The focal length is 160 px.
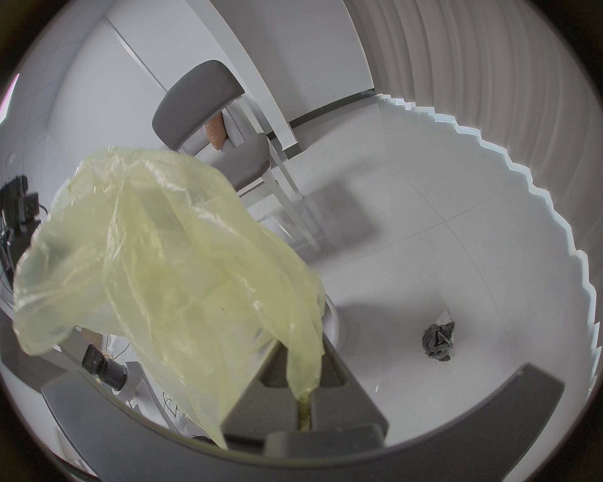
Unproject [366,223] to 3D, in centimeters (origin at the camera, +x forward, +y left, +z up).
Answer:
(65.8, -27.6, 7.8)

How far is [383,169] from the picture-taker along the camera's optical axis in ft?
2.53

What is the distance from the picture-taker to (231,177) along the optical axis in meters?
0.40

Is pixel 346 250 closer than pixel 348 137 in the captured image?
Yes

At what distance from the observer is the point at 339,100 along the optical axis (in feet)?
4.74

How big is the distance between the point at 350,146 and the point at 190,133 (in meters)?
0.96

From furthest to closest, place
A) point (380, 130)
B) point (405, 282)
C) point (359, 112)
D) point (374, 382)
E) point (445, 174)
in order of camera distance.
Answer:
point (359, 112) > point (380, 130) > point (445, 174) > point (405, 282) > point (374, 382)

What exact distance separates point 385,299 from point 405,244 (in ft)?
0.71

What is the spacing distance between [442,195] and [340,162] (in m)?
0.62

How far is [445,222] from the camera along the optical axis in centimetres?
50.1

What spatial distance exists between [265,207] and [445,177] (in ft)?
3.35

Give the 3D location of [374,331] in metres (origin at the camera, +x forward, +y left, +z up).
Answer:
(0.448, -0.233, -0.284)

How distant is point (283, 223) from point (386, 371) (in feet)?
2.58

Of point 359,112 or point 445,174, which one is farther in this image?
point 359,112

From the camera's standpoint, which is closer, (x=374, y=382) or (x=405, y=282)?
(x=374, y=382)

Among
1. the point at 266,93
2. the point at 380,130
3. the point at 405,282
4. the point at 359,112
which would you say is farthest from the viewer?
the point at 359,112

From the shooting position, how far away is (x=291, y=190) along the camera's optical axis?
3.289 ft

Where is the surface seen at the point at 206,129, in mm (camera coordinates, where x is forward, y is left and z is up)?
(894, 658, 779)

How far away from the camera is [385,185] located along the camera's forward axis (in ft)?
2.35

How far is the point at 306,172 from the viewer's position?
103.9 cm

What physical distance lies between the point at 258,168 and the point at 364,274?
48.1 cm

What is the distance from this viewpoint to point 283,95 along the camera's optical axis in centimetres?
134.8

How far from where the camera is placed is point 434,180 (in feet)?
1.98
